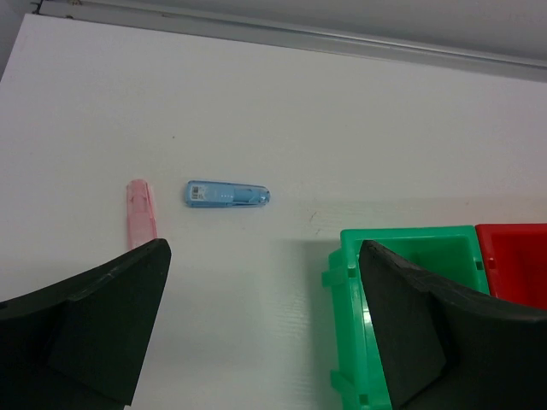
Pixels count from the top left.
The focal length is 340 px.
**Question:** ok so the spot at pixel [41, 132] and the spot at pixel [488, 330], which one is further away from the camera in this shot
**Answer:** It would be the spot at pixel [41, 132].

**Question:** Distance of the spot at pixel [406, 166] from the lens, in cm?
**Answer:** It's about 37.8 centimetres away.

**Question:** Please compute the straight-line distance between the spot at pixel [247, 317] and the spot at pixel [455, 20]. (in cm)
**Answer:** I'd say 45.9 centimetres.

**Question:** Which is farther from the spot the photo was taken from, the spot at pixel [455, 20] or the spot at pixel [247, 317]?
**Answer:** The spot at pixel [455, 20], by depth.

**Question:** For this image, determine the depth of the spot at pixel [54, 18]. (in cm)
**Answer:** The camera is 38.9 centimetres from the spot at pixel [54, 18].

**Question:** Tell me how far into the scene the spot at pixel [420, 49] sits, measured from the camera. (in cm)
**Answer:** The depth is 44.5 centimetres.

